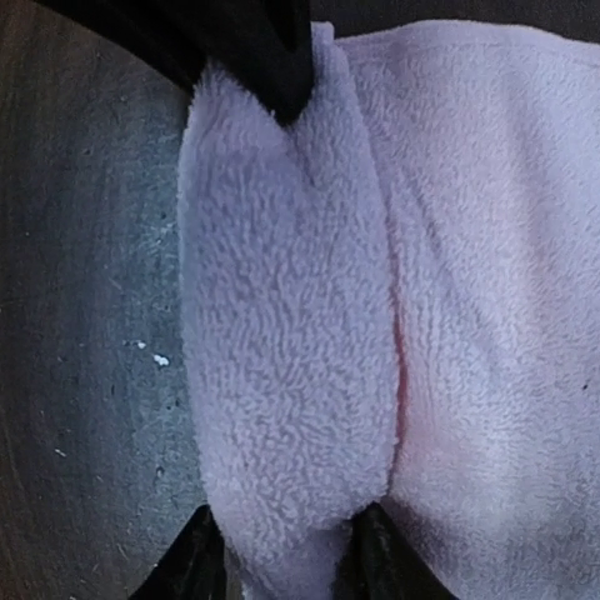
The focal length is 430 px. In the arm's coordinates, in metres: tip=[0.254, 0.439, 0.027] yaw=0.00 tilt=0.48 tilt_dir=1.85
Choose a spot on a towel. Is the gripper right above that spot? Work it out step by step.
Towel: at (429, 269)
Spot straight below the gripper: (290, 524)
Error right in the picture ~ 0.031 m
Error up in the picture ~ 0.059 m
Picture right, in the arm's axes = (cos(yaw), sin(yaw)) = (cos(0.00), sin(0.00)) = (1.000, 0.000)
Picture up, in the arm's axes = (-sin(yaw), cos(yaw)) = (0.000, 1.000)
Move = error right * picture right + error up * picture up = 0.031 * (1.000, 0.000) + 0.059 * (0.000, 1.000) = (0.031, 0.059) m
New position = tip + move = (0.254, 0.439) + (0.031, 0.059) = (0.285, 0.498) m
Distance to move = sqrt(0.031**2 + 0.059**2) = 0.067 m
Lined up (within 0.02 m)? 0.067 >= 0.02, so no
